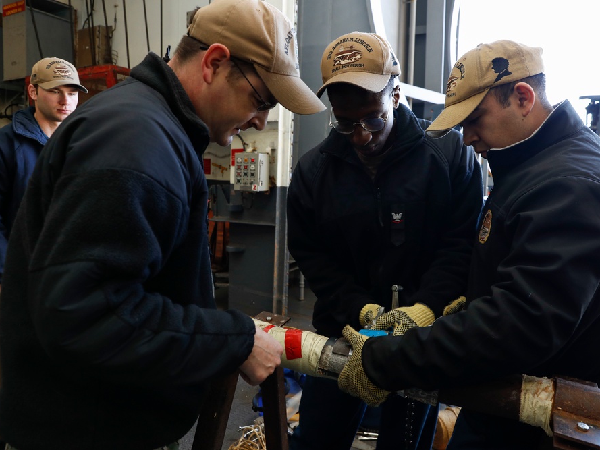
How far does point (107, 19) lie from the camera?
5273mm

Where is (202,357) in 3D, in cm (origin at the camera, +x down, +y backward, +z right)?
(23, -77, -17)

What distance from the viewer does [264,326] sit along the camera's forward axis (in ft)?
3.98

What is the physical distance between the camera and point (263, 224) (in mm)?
4001

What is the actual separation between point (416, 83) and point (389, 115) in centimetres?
317

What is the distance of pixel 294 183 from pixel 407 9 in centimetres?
344

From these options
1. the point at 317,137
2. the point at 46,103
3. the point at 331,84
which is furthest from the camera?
the point at 317,137

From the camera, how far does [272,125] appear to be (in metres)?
3.94

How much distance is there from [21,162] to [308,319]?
2.62 m

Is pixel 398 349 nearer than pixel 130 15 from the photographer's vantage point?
Yes

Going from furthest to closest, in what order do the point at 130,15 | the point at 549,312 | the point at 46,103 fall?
the point at 130,15, the point at 46,103, the point at 549,312

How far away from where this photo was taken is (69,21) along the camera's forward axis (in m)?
5.54

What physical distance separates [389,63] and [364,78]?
12 cm

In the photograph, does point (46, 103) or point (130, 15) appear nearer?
point (46, 103)

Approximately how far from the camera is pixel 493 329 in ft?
3.15

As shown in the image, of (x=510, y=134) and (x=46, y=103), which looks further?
(x=46, y=103)

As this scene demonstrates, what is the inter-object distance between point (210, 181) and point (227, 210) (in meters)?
0.56

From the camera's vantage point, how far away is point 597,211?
90 cm

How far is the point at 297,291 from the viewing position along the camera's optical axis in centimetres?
477

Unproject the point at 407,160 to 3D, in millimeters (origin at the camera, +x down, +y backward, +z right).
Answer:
(-219, -1492, 366)

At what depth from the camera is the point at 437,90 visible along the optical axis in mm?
4095

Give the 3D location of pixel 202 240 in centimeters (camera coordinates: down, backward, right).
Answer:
(3, -86, -19)

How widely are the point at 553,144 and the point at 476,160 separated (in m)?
0.51
